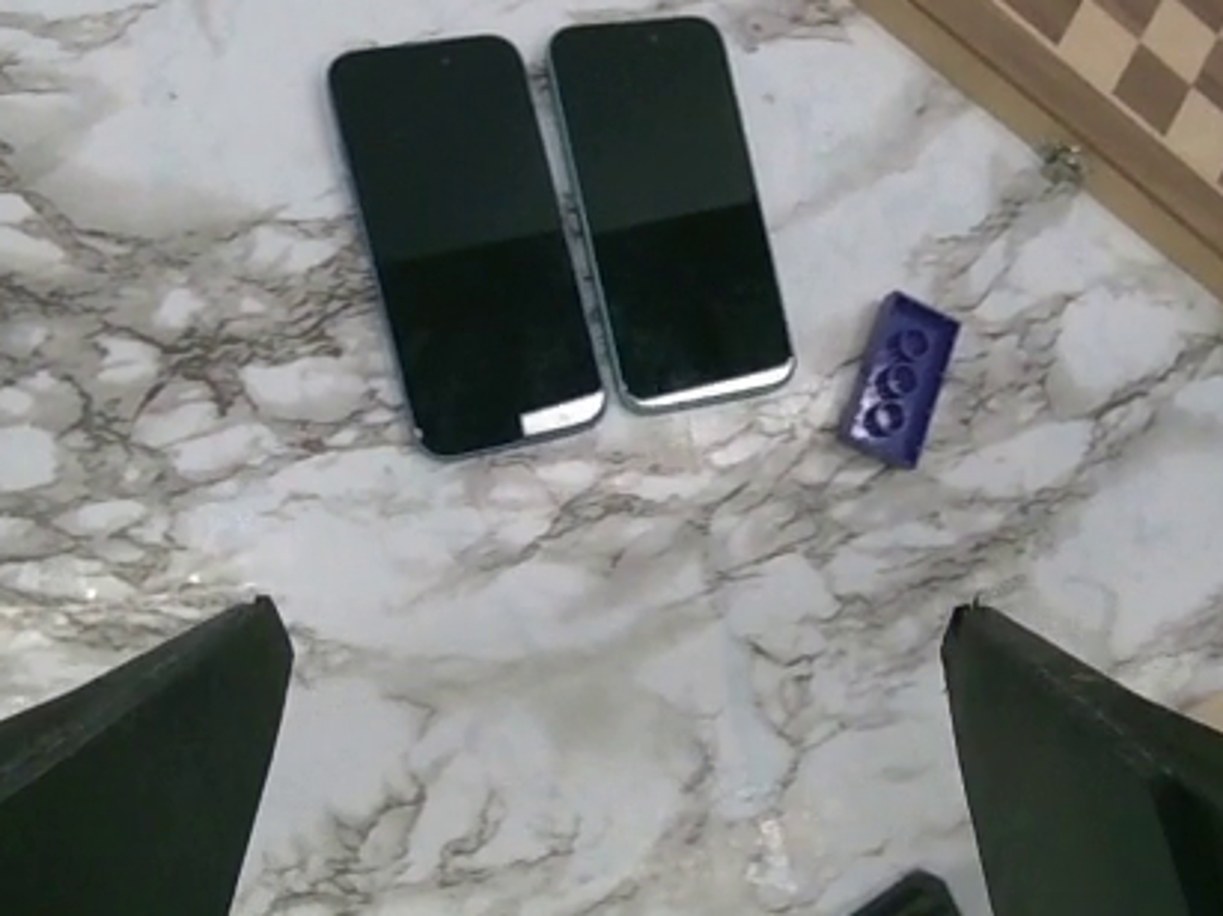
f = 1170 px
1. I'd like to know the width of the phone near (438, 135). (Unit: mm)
68
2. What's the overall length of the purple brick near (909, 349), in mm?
64
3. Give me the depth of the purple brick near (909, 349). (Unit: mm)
459
